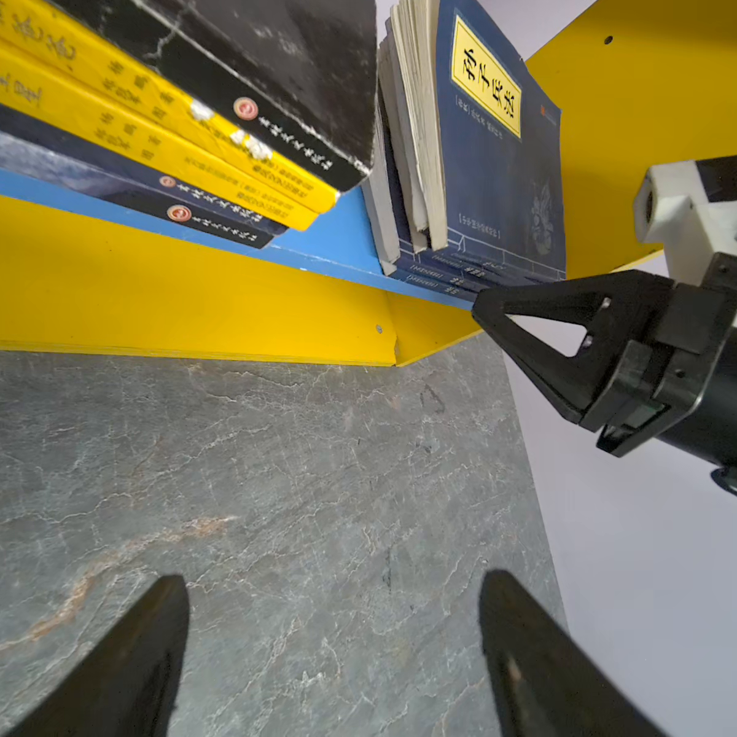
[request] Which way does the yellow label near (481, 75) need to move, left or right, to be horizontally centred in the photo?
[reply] left
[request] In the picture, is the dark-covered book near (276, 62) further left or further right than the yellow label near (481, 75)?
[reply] left
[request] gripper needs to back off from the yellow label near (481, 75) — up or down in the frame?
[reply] down
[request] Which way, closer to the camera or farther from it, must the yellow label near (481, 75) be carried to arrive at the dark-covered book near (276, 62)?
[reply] closer
